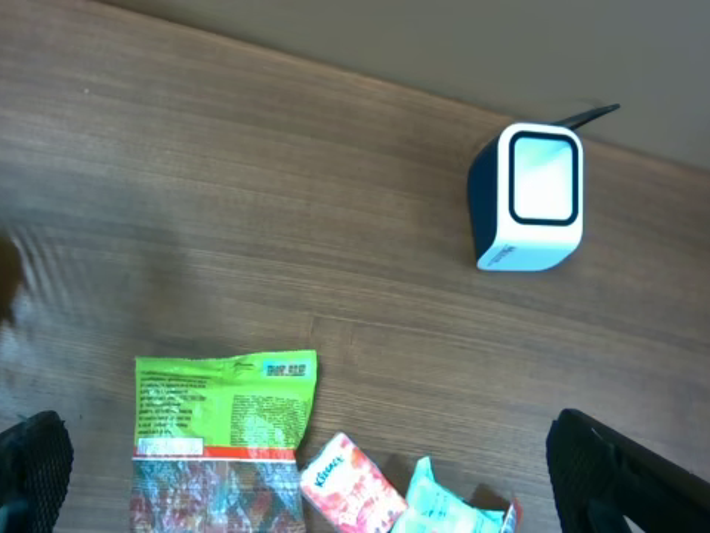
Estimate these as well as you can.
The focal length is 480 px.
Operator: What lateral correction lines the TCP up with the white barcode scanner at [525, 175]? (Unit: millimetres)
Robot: Just about 192 mm right.
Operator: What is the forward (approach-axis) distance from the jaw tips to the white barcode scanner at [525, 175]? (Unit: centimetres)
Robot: Something like 35.2 cm.
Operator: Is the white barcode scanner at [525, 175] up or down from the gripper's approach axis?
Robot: Move down.
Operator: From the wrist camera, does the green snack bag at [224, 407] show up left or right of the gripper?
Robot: Hmm, left.
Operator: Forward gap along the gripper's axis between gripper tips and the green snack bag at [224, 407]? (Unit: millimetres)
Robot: About 209 mm.
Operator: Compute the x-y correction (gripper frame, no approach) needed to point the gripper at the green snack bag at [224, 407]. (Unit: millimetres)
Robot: The gripper should go 66 mm left and 183 mm down.
